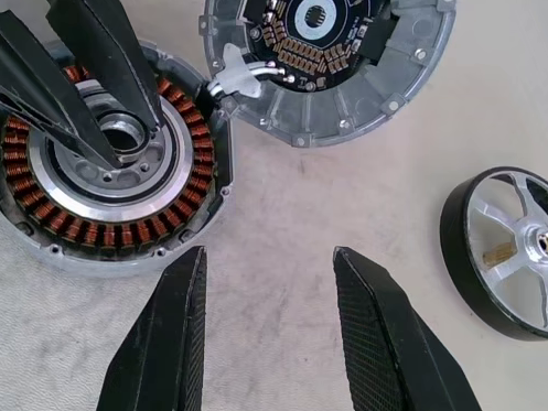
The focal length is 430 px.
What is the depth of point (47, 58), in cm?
11.8
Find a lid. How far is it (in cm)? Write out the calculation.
Pixel: (351, 15)
Edges: (204, 40), (447, 40)
Size in pixels = 447 - 204 = 243 px
Physical size ≈ 8.5 cm
Distance = focal length · physical size / size in pixels = 430 · 8.5 / 243 = 15.0 cm
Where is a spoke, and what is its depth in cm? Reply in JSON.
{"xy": [477, 204], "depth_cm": 21.2}
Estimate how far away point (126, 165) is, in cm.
15.3
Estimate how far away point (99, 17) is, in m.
0.134
